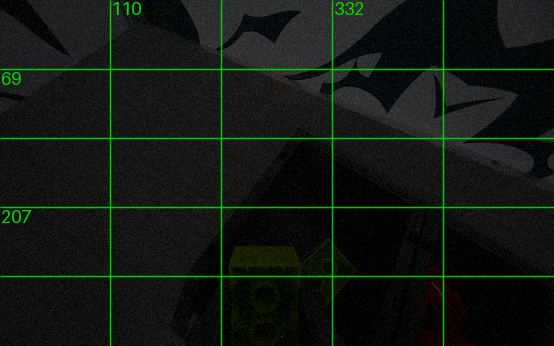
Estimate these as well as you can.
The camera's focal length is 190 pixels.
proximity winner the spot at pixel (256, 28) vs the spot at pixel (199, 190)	spot at pixel (199, 190)
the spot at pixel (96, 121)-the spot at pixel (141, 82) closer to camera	spot at pixel (96, 121)
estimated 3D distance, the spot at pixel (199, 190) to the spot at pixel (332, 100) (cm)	27.1
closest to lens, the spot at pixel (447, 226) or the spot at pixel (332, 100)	spot at pixel (447, 226)
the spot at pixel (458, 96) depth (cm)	27.4
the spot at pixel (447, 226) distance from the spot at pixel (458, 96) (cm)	23.3
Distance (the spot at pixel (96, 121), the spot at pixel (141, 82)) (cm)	8.9
